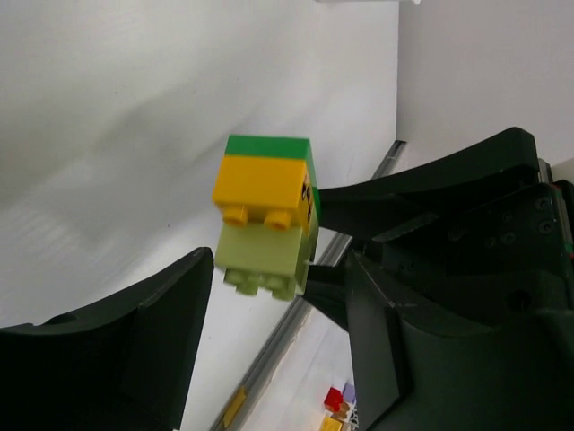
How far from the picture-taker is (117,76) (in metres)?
0.180

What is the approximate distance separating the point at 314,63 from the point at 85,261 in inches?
11.05

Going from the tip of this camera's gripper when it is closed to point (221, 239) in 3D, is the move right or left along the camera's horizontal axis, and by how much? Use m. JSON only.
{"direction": "left", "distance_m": 0.019}

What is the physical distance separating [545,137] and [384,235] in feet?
1.964

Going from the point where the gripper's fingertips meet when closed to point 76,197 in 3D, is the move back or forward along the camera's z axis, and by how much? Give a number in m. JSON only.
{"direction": "forward", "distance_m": 0.025}

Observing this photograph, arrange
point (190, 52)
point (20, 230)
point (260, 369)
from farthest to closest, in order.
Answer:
point (260, 369), point (190, 52), point (20, 230)

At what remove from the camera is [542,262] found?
0.423 ft

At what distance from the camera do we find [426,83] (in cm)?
66.3

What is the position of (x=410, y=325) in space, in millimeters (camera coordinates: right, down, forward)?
(25, 22, 71)

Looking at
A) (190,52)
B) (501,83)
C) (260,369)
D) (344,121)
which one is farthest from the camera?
(501,83)

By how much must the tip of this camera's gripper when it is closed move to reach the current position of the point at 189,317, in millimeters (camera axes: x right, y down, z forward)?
(-25, 15, -37)

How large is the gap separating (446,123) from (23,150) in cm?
70.6

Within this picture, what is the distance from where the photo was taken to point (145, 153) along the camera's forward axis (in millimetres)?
204

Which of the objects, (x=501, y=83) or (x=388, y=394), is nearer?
(x=388, y=394)

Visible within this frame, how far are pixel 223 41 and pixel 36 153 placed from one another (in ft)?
0.470

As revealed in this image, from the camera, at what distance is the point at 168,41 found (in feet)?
0.664

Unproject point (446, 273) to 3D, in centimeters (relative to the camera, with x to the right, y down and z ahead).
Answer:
(7.5, 2.6, 16.6)

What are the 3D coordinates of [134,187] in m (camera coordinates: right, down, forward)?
(-0.088, -0.018, 0.202)

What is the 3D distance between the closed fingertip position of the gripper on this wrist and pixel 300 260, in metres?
0.018

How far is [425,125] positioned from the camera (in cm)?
71.2

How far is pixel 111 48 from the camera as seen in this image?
0.175 metres

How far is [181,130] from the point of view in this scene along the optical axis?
0.734 feet

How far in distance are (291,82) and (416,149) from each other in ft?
1.677

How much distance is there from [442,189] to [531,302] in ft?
0.195

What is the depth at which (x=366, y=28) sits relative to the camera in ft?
1.490

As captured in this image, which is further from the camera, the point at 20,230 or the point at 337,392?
the point at 337,392

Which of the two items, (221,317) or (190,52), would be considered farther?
(221,317)
